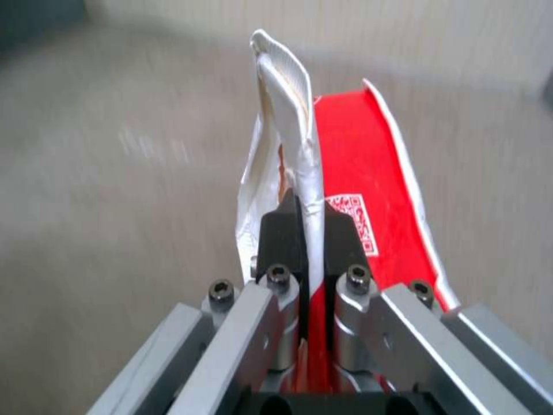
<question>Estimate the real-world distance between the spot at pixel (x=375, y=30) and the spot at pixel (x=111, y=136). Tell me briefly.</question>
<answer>Straight line: 615 mm.</answer>
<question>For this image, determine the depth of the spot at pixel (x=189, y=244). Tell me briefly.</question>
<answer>I'd say 347 mm.</answer>
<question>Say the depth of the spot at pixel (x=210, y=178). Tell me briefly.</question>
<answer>I'd estimate 422 mm.</answer>
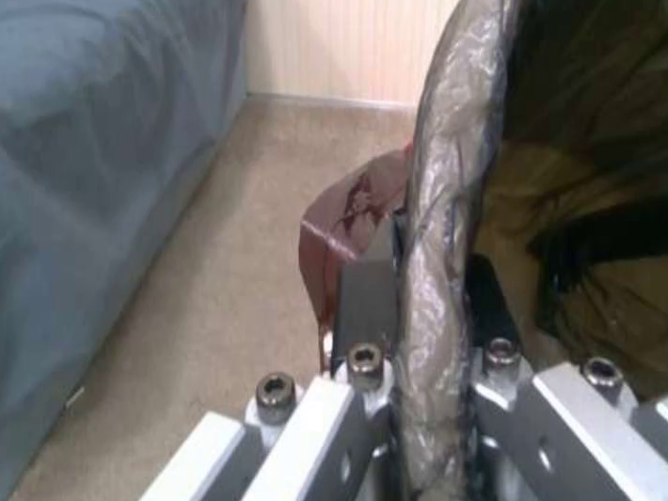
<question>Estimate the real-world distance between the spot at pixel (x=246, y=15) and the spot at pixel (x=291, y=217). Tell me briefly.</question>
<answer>Straight line: 415 mm.</answer>
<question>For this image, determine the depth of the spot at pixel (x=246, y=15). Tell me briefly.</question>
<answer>I'd say 1003 mm.</answer>
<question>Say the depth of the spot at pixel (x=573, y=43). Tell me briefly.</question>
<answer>I'd estimate 146 mm.</answer>
